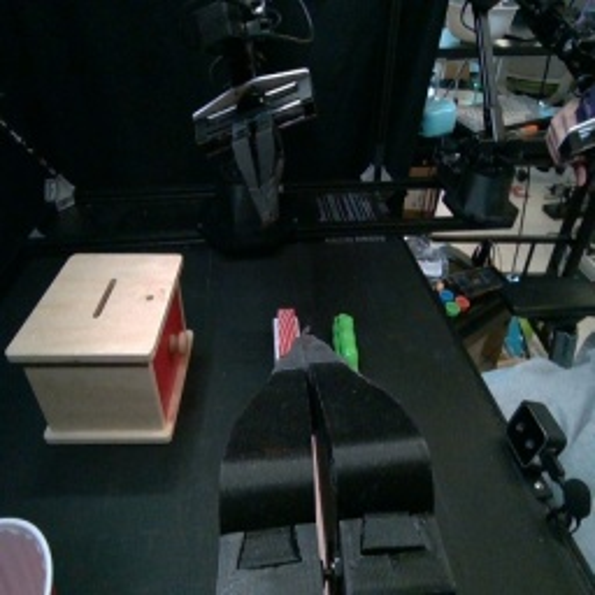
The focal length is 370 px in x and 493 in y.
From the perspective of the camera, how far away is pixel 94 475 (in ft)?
1.274

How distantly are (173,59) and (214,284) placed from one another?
39.6 centimetres

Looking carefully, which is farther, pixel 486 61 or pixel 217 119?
pixel 486 61

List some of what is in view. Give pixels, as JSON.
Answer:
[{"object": "small red block", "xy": [291, 338]}]

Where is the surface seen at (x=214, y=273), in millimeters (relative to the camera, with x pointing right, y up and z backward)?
(-147, 36, -643)

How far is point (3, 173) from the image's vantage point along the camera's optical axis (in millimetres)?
663

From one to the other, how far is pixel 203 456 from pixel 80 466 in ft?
0.436

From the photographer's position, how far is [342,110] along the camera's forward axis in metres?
0.830

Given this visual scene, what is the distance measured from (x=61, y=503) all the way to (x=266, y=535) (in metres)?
0.404

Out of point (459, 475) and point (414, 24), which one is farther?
point (414, 24)

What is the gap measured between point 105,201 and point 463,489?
81.6 centimetres

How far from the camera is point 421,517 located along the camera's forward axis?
0.215 ft

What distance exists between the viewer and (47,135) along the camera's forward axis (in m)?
0.784

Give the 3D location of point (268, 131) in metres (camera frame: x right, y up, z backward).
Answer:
(-0.034, 0.142, -0.407)

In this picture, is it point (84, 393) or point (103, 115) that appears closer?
point (84, 393)

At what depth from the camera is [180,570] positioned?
1.080 ft

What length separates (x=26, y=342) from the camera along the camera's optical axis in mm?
360

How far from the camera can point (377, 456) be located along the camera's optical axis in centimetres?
6.7
